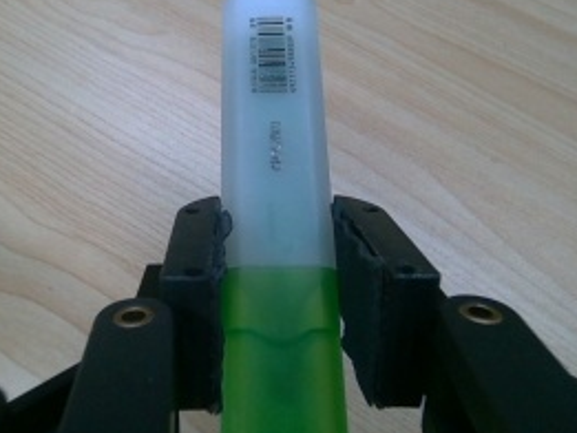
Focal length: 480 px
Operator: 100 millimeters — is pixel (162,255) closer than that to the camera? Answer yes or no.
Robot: No.
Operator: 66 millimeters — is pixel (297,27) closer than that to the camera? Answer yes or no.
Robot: No.
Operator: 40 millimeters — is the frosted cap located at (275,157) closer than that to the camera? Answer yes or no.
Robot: No.
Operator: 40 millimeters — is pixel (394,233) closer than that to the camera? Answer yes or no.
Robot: No.
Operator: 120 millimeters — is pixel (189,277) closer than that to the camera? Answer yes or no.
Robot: Yes.
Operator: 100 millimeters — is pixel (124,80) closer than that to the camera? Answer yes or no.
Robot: No.
